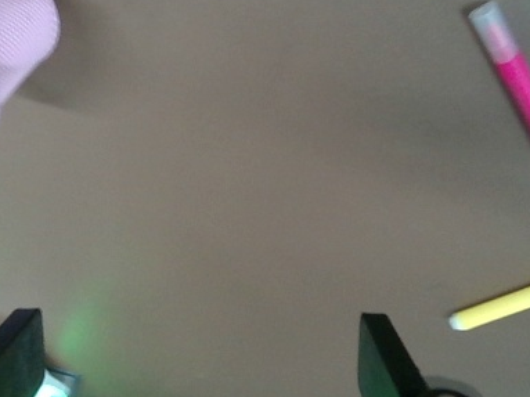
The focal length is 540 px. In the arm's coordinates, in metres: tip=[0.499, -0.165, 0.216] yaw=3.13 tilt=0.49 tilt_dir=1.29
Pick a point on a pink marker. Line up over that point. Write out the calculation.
Pink marker: at (515, 74)
Spot straight below the gripper: (264, 58)
Error right in the picture ≈ 0.155 m
Error up in the picture ≈ -0.002 m
Picture right, in the arm's axes = (cos(yaw), sin(yaw)) = (cos(3.13), sin(3.13)) = (-1.000, 0.012)
Picture up, in the arm's axes = (-sin(yaw), cos(yaw)) = (-0.012, -1.000)
Move = error right · picture right + error up · picture up = 0.155 · (-1.000, 0.012) + (-0.002) · (-0.012, -1.000) = (-0.155, 0.004) m
New position = tip + move = (0.499, -0.165) + (-0.155, 0.004) = (0.344, -0.161) m
Distance to move = √((-0.155)² + 0.004²) = 0.155 m
Lined up already (within 0.02 m)? 0.155 ≥ 0.02, so no
